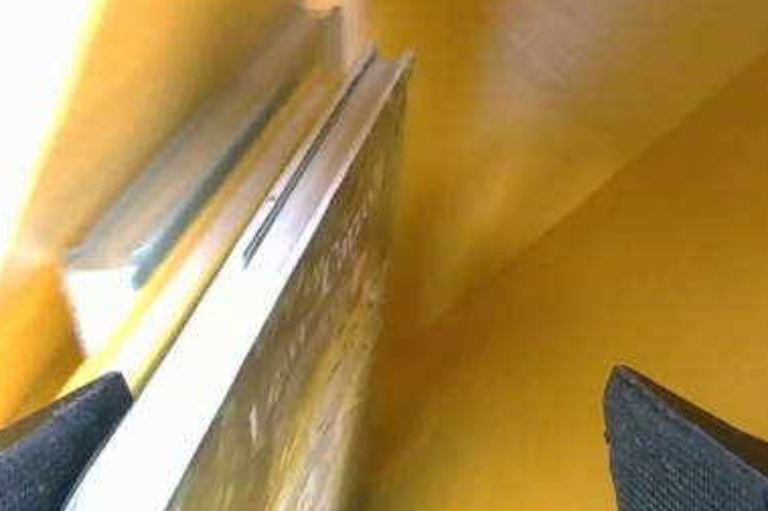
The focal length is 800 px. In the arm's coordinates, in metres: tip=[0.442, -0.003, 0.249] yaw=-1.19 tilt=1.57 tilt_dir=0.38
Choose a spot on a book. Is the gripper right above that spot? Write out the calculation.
Book: pixel (321, 329)
Where the gripper would land: (296, 446)
Gap right in the image ≈ -0.001 m
Gap up in the image ≈ 0.023 m
Image right, in the arm's axes = (cos(yaw), sin(yaw)) = (cos(-1.19), sin(-1.19)) = (0.372, -0.928)
Image up, in the arm's axes = (-sin(yaw), cos(yaw)) = (0.928, 0.372)
Move = gap right × image right + gap up × image up = -0.001 × (0.372, -0.928) + 0.023 × (0.928, 0.372) = (0.021, 0.009) m
Target = tip + move = (0.442, -0.003) + (0.021, 0.009) = (0.463, 0.006) m
Length of the move = √(0.021² + 0.009²) = 0.023 m
Lined up (within 0.02 m)? 0.023 ≥ 0.02, so no
